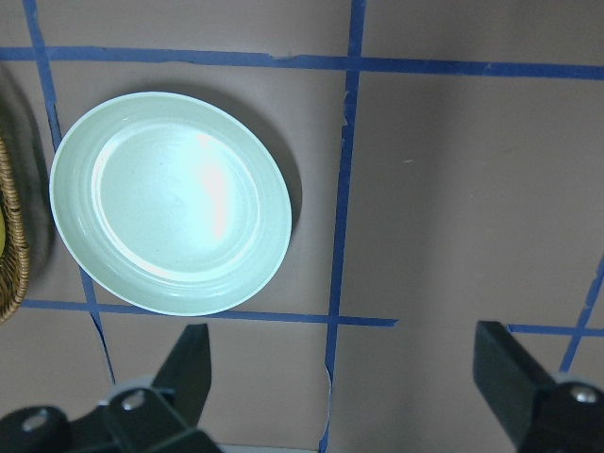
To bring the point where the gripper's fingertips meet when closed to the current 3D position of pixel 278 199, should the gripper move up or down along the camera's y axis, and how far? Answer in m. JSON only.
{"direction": "up", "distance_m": 0.060}

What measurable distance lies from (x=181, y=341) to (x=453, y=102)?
0.930ft

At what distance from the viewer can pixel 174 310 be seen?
0.396 meters

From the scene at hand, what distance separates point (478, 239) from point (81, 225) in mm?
340

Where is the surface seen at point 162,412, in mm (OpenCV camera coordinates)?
(-32, 40, 95)

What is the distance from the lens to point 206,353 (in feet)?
0.453

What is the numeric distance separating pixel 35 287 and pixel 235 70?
0.944 feet

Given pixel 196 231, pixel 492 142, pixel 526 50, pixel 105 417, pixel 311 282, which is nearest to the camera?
pixel 105 417

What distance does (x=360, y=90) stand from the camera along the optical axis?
0.334 m

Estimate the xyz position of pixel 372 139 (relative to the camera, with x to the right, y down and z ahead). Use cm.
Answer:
(5.0, -6.9, 35.0)

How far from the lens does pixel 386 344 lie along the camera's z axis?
1.437 feet

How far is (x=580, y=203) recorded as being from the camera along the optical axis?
36.7 centimetres

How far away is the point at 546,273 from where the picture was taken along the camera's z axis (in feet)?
1.303

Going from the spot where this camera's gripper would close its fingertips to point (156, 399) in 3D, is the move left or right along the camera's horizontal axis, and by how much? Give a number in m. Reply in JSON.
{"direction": "left", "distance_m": 0.046}

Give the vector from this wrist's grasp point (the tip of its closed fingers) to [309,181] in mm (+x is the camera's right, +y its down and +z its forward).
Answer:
(-12, -75, 208)

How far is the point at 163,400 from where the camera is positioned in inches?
4.03

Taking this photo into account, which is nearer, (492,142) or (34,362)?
(492,142)

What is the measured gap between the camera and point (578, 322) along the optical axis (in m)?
0.419

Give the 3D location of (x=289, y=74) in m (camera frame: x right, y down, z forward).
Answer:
(-0.015, -0.114, 0.331)

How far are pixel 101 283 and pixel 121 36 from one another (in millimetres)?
204

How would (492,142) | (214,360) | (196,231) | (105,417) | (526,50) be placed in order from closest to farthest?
1. (105,417)
2. (526,50)
3. (492,142)
4. (196,231)
5. (214,360)

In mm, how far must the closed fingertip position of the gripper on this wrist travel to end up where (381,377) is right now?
326

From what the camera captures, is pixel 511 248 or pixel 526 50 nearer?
pixel 526 50

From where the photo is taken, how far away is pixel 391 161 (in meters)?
0.357

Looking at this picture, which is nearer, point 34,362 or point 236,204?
point 236,204

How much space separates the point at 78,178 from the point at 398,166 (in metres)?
0.260

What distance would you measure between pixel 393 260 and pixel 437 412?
20.0 centimetres
